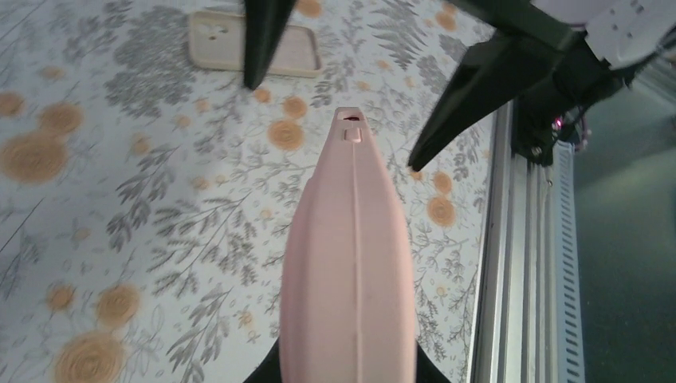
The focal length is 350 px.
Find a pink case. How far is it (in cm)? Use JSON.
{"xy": [348, 309], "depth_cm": 6.0}
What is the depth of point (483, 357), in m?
0.359
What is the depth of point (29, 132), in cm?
28.8
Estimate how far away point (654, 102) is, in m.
0.741
